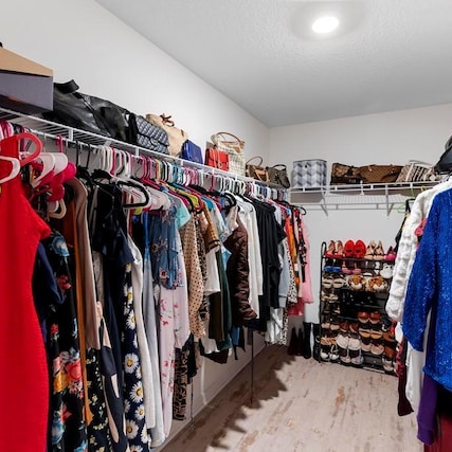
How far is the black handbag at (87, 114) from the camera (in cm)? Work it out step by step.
Opposite edges: (53, 96), (128, 123)
True span ~ 33.1 cm
Span in pixels = sqrt((128 - 53)**2 + (123 - 96)**2) = 80 px
Focal length ~ 320 px
Distance from the camera = focal length * true span / span in pixels = 320 * 33.1 / 80 = 132.4 cm
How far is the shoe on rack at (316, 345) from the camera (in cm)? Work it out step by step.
Opposite edges: (315, 324), (317, 360)
True span ~ 37.9 cm
Span in pixels = sqrt((317 - 315)**2 + (360 - 324)**2) = 36 px
Distance from the camera = focal length * true span / span in pixels = 320 * 37.9 / 36 = 336.9 cm
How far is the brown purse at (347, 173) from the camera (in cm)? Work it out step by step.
Opposite edges: (330, 175), (361, 175)
True span ~ 30.4 cm
Span in pixels = 361 - 330 = 31 px
Distance from the camera = focal length * true span / span in pixels = 320 * 30.4 / 31 = 313.8 cm
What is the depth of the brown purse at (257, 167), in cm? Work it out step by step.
Opposite edges: (258, 155), (258, 180)
True span ~ 22.1 cm
Span in pixels = 180 - 155 = 25 px
Distance from the camera = focal length * true span / span in pixels = 320 * 22.1 / 25 = 282.9 cm
